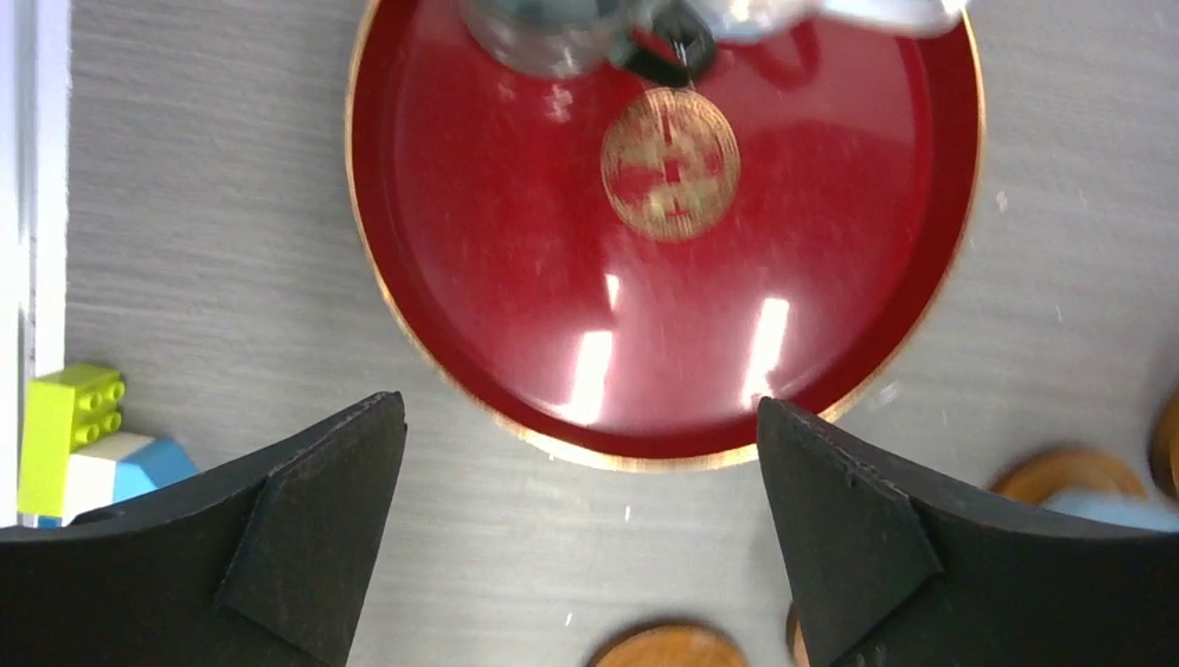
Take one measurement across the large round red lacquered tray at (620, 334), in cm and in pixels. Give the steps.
Real size ≈ 29.2 cm
Edges: (360, 226), (956, 254)
Size in pixels = √((956 - 360)² + (254 - 226)²) = 597 px
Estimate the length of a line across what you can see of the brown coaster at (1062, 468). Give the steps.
Real size ≈ 8.1 cm
Edges: (998, 479), (1132, 471)
Size in pixels = √((1132 - 998)² + (479 - 471)²) = 134 px
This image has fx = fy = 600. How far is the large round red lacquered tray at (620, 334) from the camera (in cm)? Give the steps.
Depth = focal length × real size / size in pixels = 600 × 29.2 / 597 = 29.3 cm
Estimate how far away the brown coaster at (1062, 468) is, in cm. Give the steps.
Depth = focal length × real size / size in pixels = 600 × 8.1 / 134 = 36.3 cm
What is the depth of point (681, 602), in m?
0.35
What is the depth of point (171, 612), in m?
0.07
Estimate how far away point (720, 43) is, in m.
0.29
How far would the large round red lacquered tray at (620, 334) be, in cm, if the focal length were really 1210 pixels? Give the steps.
Depth = focal length × real size / size in pixels = 1210 × 29.2 / 597 = 59.2 cm
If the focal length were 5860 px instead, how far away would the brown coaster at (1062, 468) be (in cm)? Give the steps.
Depth = focal length × real size / size in pixels = 5860 × 8.1 / 134 = 354.2 cm
